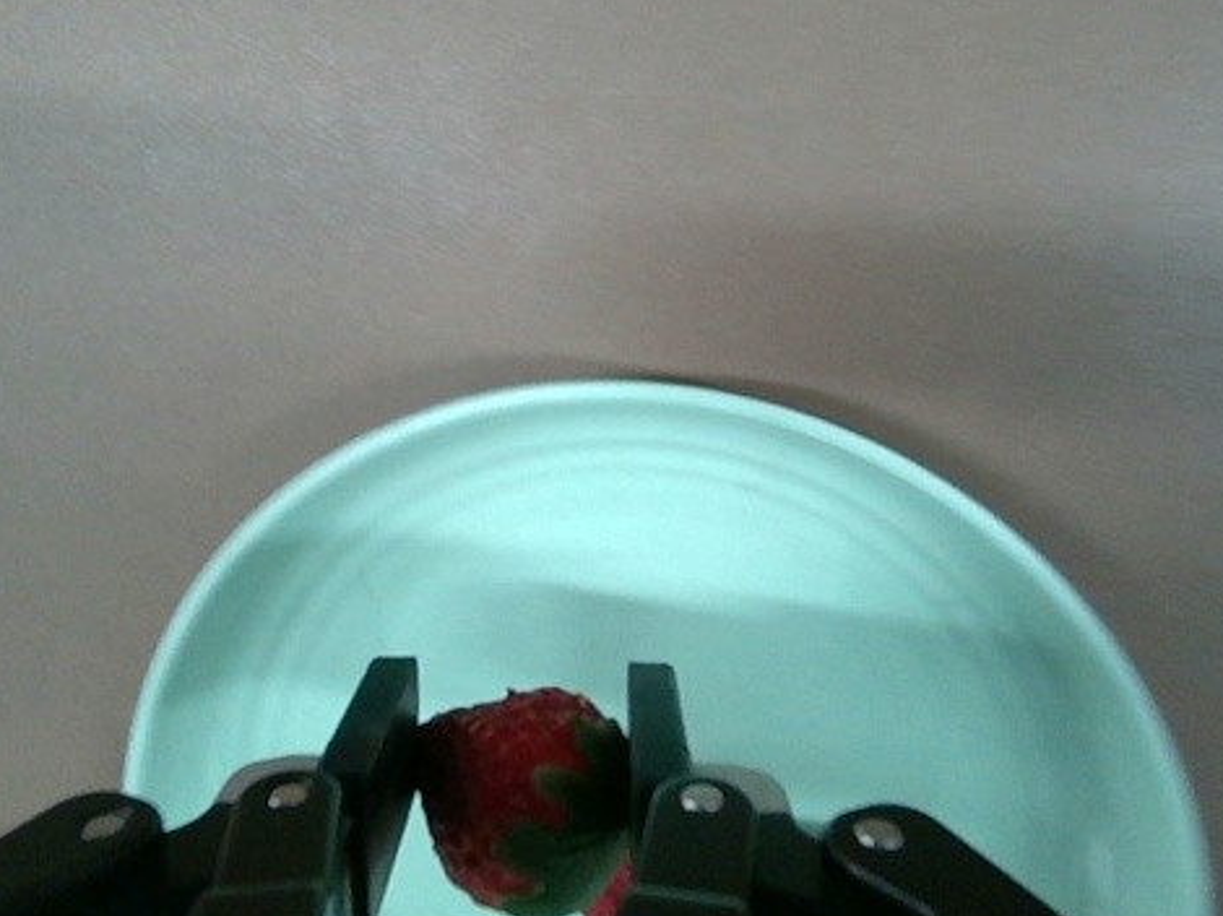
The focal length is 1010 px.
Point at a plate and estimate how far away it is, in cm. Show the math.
Position in the image: (873, 649)
Opposite edges: (206, 567), (1163, 726)
Span in pixels = sqrt((1163 - 206)^2 + (726 - 567)^2) = 970 px
Physical span ≈ 16.9 cm
Distance from the camera = focal length * physical span / span in pixels = 1010 * 16.9 / 970 = 17.6 cm
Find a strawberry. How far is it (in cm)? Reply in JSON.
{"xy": [526, 768], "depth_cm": 13.7}
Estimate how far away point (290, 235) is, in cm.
20.3
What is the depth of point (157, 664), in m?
0.192
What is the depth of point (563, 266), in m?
0.196
